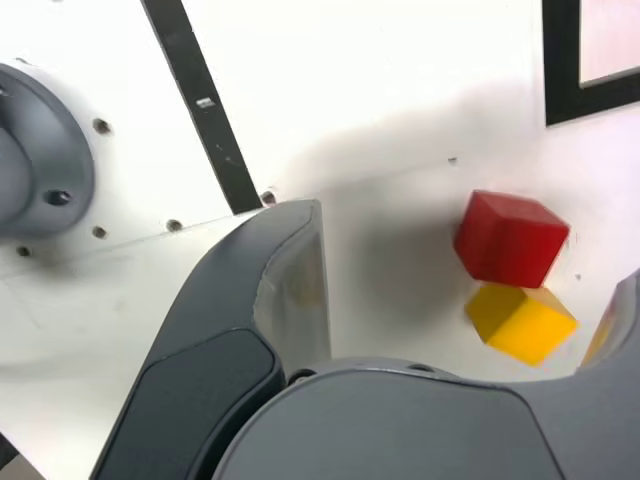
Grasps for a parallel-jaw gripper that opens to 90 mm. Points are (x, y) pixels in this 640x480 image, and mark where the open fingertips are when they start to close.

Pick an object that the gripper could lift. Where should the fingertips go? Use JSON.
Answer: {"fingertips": [[443, 283], [543, 163]]}

